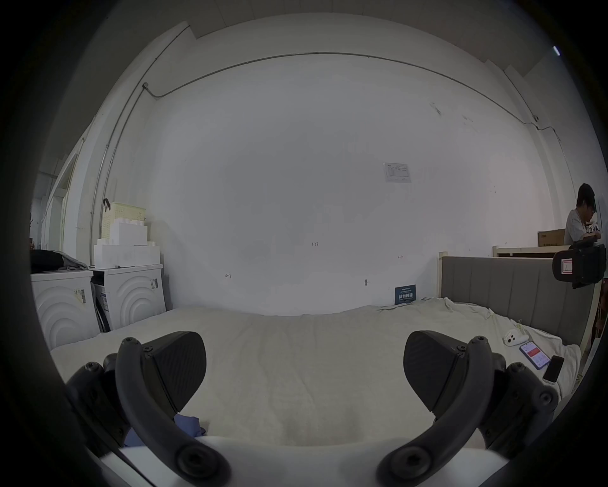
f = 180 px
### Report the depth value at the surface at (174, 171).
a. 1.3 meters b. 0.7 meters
a. 1.3 meters

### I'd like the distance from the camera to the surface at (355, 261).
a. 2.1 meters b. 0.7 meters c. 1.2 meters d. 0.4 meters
c. 1.2 meters

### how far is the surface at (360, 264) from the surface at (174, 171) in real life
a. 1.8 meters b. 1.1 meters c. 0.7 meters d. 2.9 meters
a. 1.8 meters

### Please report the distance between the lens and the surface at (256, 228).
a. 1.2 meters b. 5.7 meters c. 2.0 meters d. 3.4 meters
a. 1.2 meters

